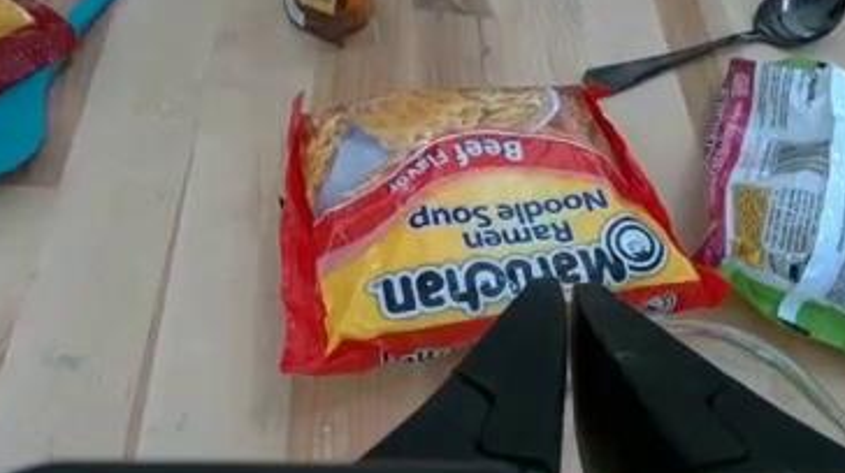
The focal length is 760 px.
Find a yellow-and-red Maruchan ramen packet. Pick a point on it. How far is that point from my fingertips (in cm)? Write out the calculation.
Where the fingertips would meet: pixel (572, 312), depth: about 10.9 cm
Yellow-and-red Maruchan ramen packet: pixel (470, 193), depth: about 25.4 cm
Ahead = object depth - fingertip depth = 25.4 - 10.9 = 14.5 cm
Right of the fingertips: about -2.0 cm
Down from the fingertips: about -1.5 cm
Straight-line distance = sqrt(ahead^2 + right^2 + down^2) = sqrt(14.5^2 + (-2.0)^2 + (-1.5)^2) = 14.7 cm
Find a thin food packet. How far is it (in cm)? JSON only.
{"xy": [841, 249], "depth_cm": 27.2}
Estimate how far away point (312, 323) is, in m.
0.228
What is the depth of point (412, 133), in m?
0.268
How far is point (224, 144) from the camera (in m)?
0.298
